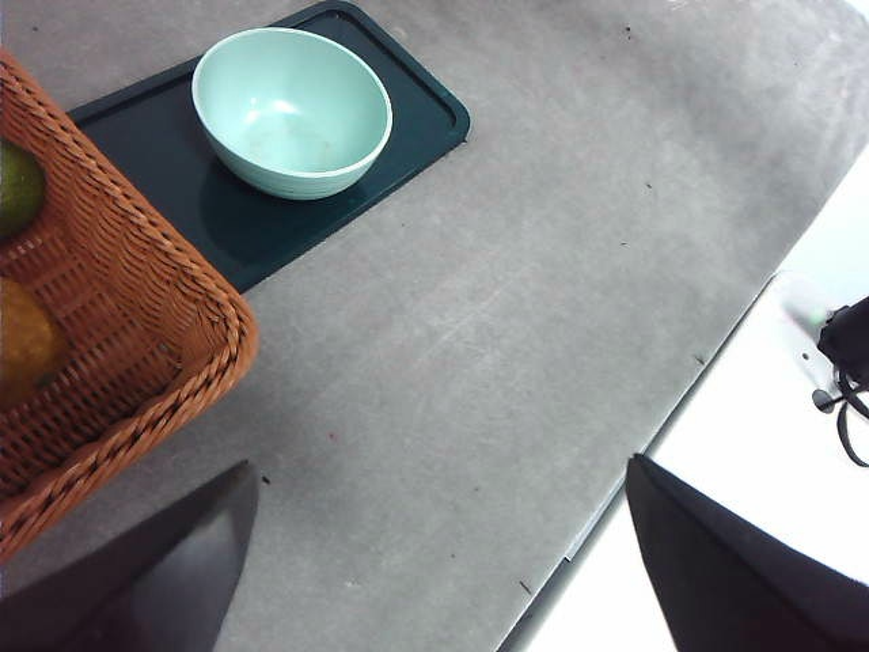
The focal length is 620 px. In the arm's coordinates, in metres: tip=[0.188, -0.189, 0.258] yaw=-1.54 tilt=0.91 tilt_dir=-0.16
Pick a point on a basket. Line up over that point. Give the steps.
Basket: at (124, 313)
Going straight down, the gripper lands at: (342, 610)
Gap right in the picture: about -0.135 m
Gap up in the picture: about 0.148 m
Picture right, in the arm's axes = (cos(yaw), sin(yaw)) = (cos(-1.54), sin(-1.54)) = (0.031, -1.000)
Picture up, in the arm's axes = (-sin(yaw), cos(yaw)) = (1.000, 0.031)
Move = gap right * picture right + gap up * picture up = -0.135 * (0.031, -1.000) + 0.148 * (1.000, 0.031) = (0.144, 0.140) m
Target = tip + move = (0.188, -0.189) + (0.144, 0.140) = (0.332, -0.049) m
Distance to move = sqrt(0.144^2 + 0.140^2) = 0.201 m
Lined up before the move (within 0.02 m)? 0.201 >= 0.02, so no
